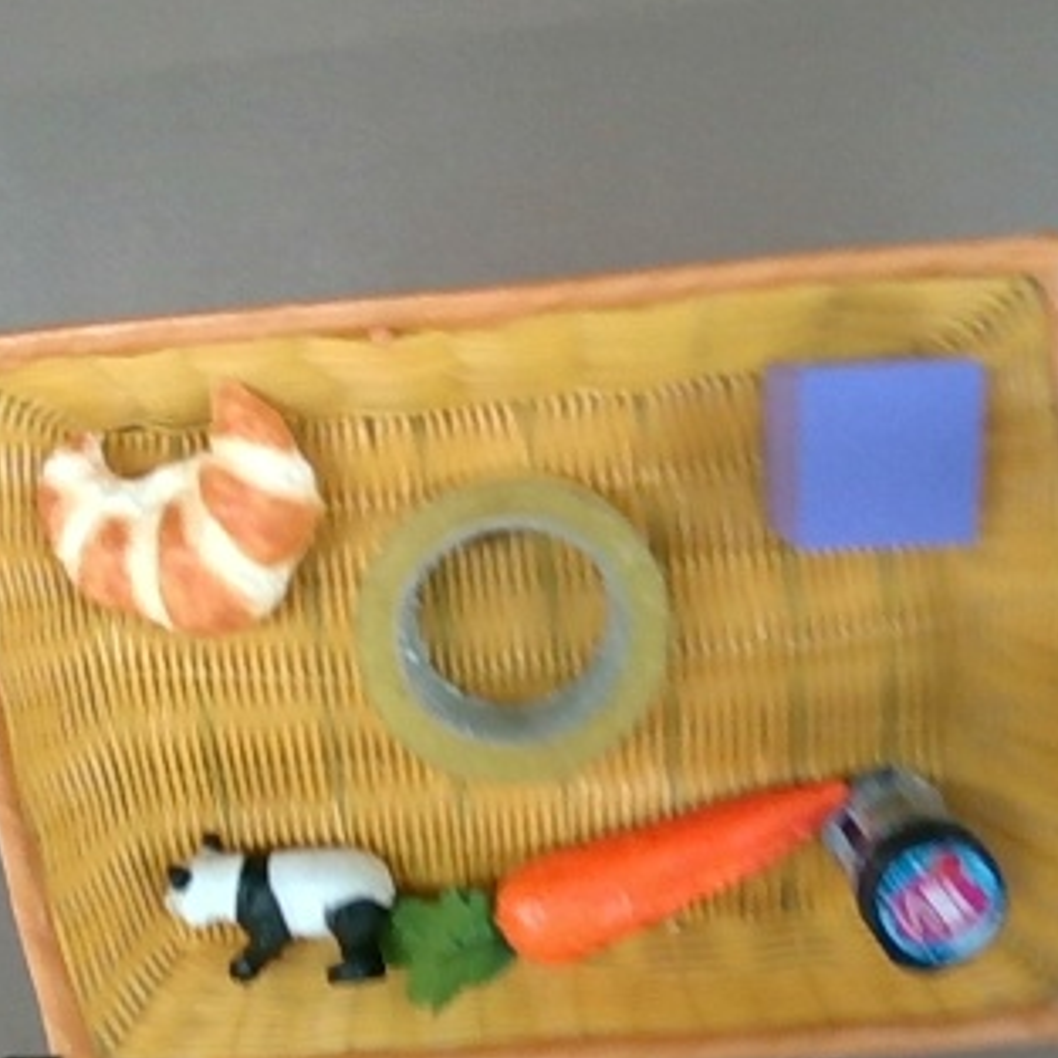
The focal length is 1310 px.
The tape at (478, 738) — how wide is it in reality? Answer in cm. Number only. 11.0
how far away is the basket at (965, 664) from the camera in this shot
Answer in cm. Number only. 50.1
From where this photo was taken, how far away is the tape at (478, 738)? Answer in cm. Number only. 47.5
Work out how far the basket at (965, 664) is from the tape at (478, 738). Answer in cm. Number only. 18.9
